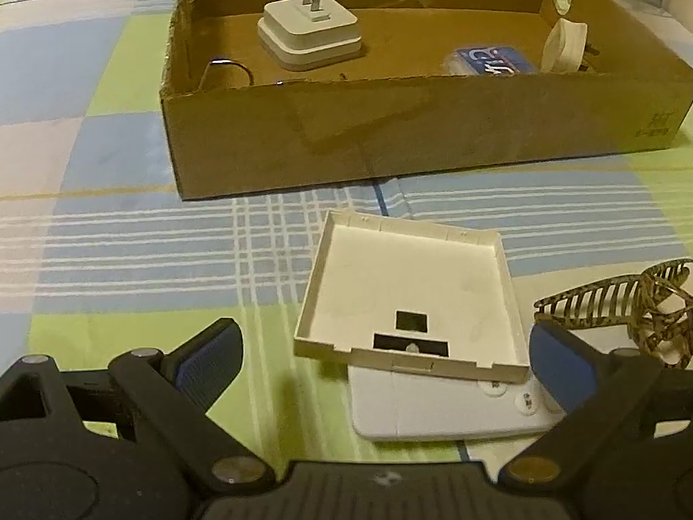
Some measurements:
Q1. Which way does the white plug adapter slide in the picture if it's pulled toward the white remote, left or right?
A: left
B: right
A1. B

Q2. If the camera faces along -z, as in OpenGL, which would have the larger z coordinate, the white remote or the white plug adapter?
A: the white plug adapter
B: the white remote
A2. B

Q3. Sweeping the white remote away from the white plug adapter means moving it which way in the image, right or left?
A: left
B: right
A3. B

Q4. In a depth image where larger numbers mean farther from the camera, which would have the smaller value, the white plug adapter or the white remote?
A: the white plug adapter
B: the white remote
A4. B

